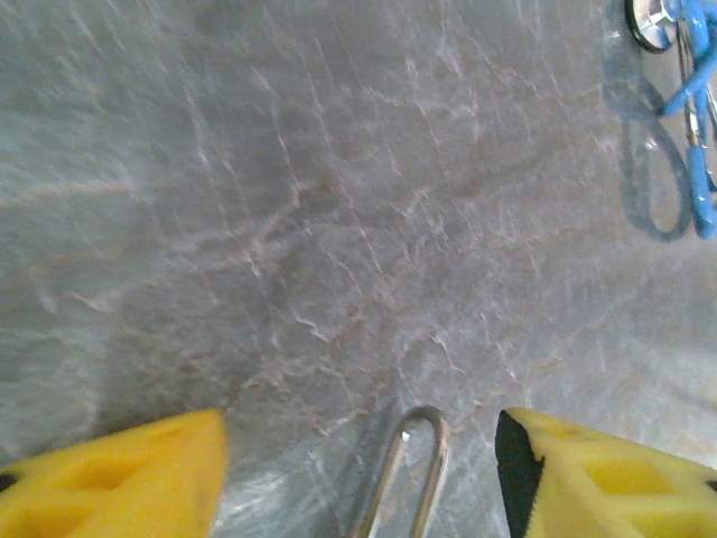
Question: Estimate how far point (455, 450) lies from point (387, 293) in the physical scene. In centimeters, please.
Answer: About 6.4cm.

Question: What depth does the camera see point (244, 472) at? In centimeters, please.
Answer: Depth: 10.3cm.

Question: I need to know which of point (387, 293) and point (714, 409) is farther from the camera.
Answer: Point (714, 409) is farther.

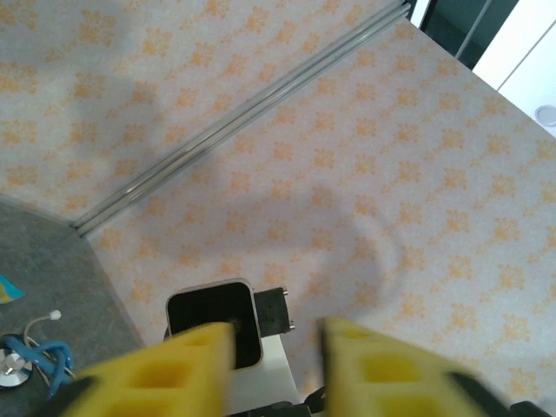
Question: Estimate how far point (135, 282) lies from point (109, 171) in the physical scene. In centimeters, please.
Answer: About 24.1cm.

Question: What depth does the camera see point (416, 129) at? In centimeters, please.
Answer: Depth: 76.9cm.

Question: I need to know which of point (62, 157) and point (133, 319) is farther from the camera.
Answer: Point (133, 319) is farther.

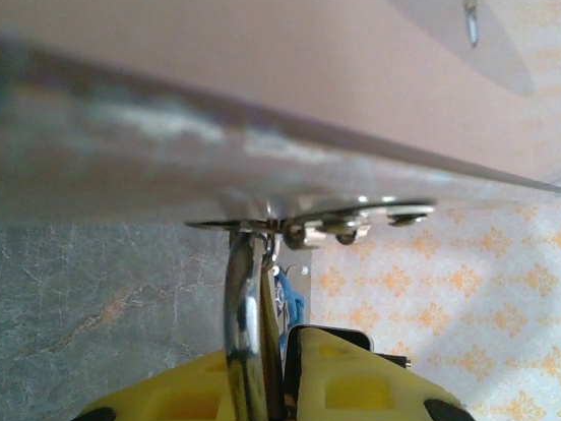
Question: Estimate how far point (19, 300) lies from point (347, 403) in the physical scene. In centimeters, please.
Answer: About 12.4cm.

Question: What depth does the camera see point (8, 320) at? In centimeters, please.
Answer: Depth: 13.4cm.

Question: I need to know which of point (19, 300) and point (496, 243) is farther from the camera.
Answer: Point (496, 243) is farther.

